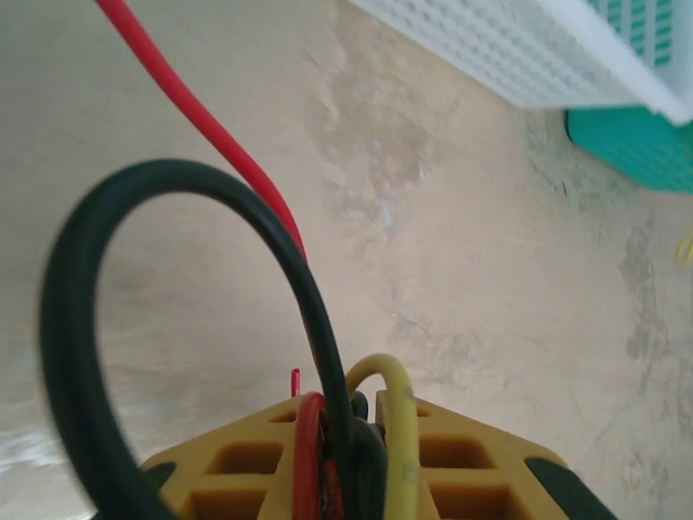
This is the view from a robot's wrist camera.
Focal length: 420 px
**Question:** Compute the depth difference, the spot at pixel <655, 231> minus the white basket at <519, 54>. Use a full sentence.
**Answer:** Measured from the camera, the spot at pixel <655, 231> sits behind the white basket at <519, 54> by 26.7 cm.

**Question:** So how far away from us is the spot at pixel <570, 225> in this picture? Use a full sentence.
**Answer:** The camera is separated from the spot at pixel <570, 225> by 37.6 cm.

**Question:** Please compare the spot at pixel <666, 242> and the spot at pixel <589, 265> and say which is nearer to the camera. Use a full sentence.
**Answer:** Of the spot at pixel <666, 242> and the spot at pixel <589, 265>, the lower depth value goes to the spot at pixel <589, 265>.

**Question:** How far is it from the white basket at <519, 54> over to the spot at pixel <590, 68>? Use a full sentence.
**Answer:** Between the white basket at <519, 54> and the spot at pixel <590, 68>, the distance is 3.9 cm.

